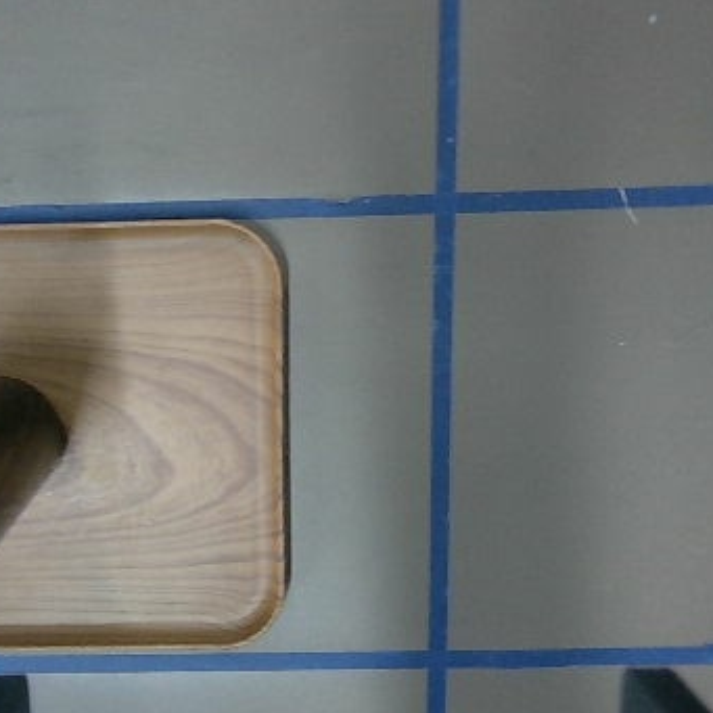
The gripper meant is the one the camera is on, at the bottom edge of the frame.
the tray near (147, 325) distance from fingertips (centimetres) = 35
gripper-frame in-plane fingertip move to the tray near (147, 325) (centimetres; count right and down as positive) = -6, -3
